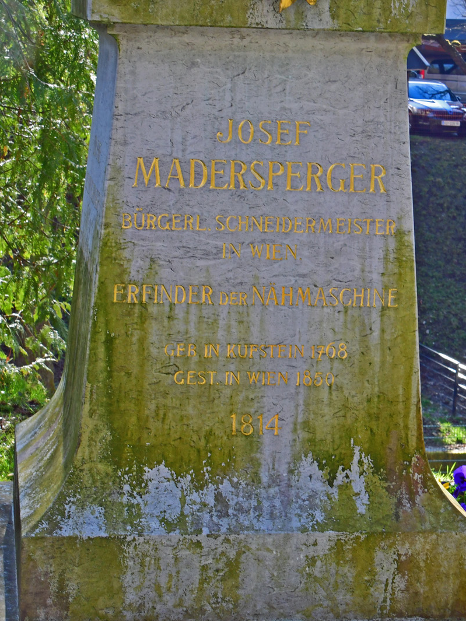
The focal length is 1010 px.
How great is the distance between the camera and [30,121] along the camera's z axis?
7.68 meters

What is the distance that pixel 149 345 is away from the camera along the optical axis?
3803 millimetres

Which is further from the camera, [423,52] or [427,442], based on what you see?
[423,52]

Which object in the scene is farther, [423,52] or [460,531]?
[423,52]

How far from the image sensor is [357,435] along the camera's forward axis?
12.9 feet

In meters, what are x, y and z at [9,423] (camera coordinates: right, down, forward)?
(-2.25, 1.13, 10.20)

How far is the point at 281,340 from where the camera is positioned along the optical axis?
3.87 meters

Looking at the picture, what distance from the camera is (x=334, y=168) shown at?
3.82m

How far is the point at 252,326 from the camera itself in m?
3.85

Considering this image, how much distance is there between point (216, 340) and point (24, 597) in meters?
1.17

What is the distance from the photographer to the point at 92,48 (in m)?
7.38

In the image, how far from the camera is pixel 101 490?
3.79 m

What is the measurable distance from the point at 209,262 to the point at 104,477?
2.95ft

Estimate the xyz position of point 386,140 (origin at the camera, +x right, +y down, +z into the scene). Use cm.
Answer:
(59, -65, 381)

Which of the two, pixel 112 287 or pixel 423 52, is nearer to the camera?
pixel 112 287

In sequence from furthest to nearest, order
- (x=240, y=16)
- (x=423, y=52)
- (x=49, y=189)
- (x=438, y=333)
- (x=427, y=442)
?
(x=423, y=52) > (x=438, y=333) > (x=427, y=442) > (x=49, y=189) > (x=240, y=16)

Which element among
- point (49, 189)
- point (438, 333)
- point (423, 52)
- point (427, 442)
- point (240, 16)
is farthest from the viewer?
point (423, 52)

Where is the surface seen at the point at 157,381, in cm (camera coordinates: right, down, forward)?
(-28, 27, 382)

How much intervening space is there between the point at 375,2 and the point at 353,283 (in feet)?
3.43

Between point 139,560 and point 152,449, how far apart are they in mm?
407

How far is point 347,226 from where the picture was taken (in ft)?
12.6

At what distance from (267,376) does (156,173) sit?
879 millimetres

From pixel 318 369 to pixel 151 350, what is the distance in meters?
0.64
